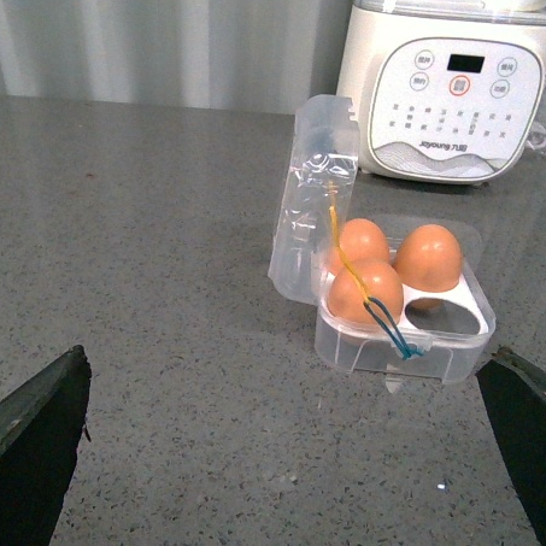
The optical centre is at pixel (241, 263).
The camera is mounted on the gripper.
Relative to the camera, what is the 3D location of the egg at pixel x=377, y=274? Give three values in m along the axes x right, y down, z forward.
0.078, 0.006, 0.274
